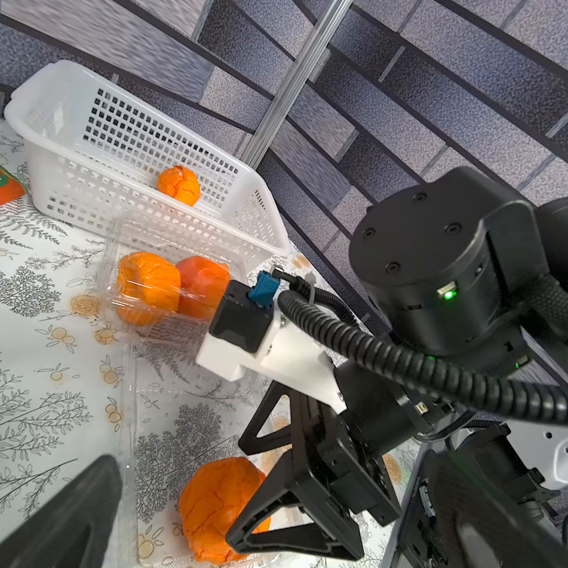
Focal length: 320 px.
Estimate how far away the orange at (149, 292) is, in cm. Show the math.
Real span ≈ 7.2 cm
Edges: (149, 253), (149, 324)
Apparent span = 324 - 253 = 71 px
Distance = focal length * real span / apparent span = 320 * 7.2 / 71 = 32.5 cm
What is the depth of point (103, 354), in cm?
31.0
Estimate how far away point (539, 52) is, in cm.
55.9
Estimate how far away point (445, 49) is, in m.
0.640
